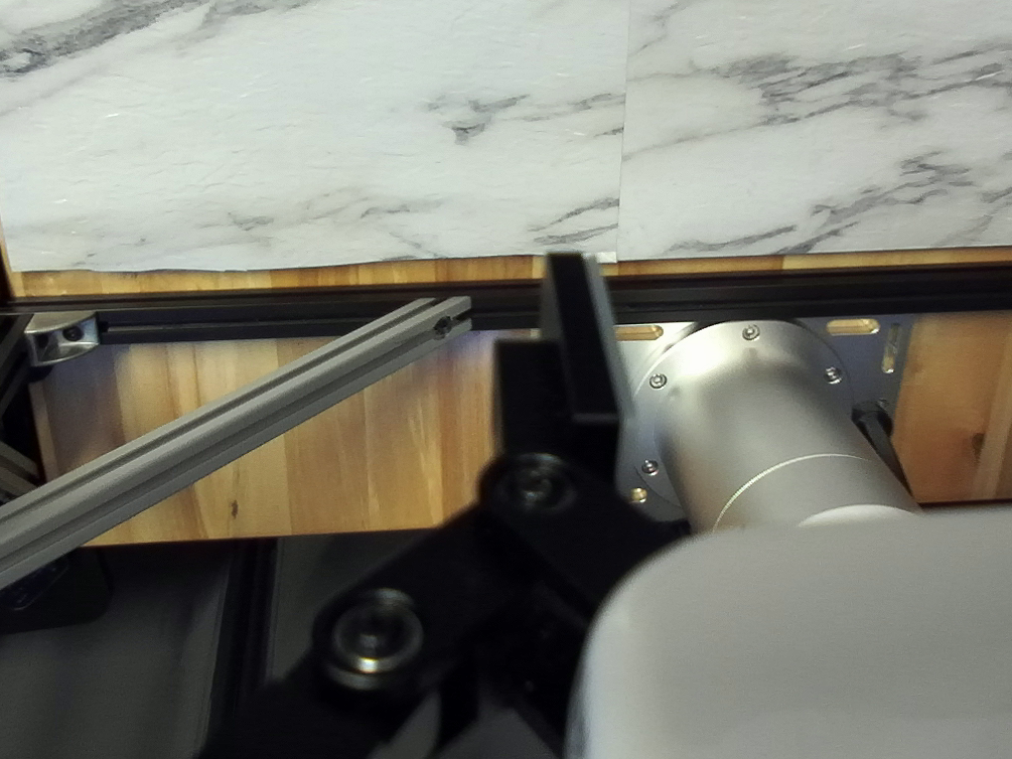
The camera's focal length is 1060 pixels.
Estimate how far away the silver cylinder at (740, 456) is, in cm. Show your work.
Real span ≈ 9.0 cm
Edge pixels: (677, 491), (841, 401)
Span in the image = √((841 - 677)² + (491 - 401)²) = 187 px
Distance from the camera = focal length · real span / span in the image = 1060 · 9.0 / 187 = 51.0 cm
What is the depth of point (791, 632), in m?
0.07
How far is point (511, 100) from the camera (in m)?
0.51
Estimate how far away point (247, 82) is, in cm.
49.9
